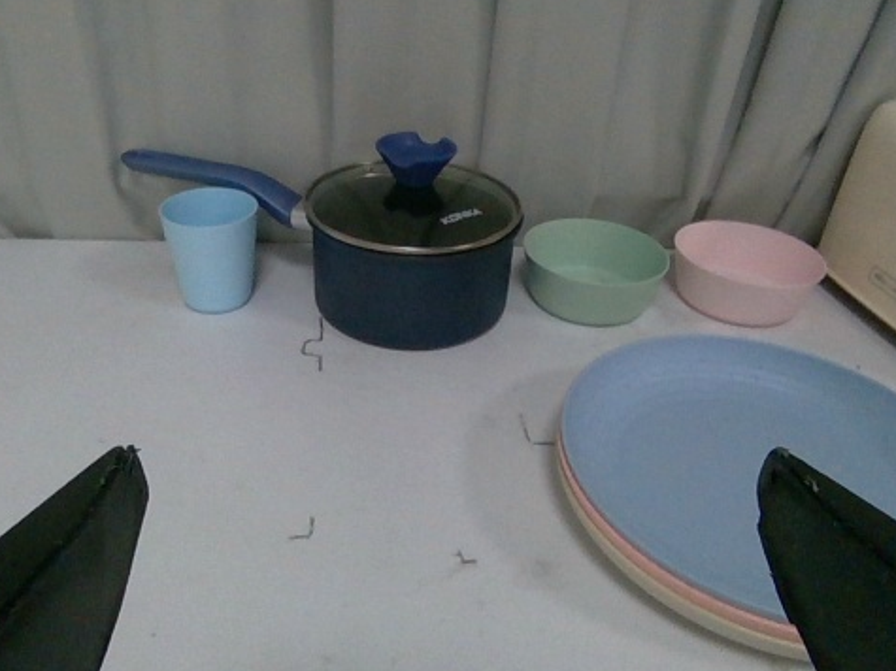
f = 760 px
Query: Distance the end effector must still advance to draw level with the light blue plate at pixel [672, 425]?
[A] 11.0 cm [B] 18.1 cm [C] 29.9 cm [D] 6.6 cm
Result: C
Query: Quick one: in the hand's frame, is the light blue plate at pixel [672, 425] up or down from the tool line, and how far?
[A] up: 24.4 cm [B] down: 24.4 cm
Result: B
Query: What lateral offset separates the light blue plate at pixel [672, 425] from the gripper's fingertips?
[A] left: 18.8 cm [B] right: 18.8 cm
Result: B
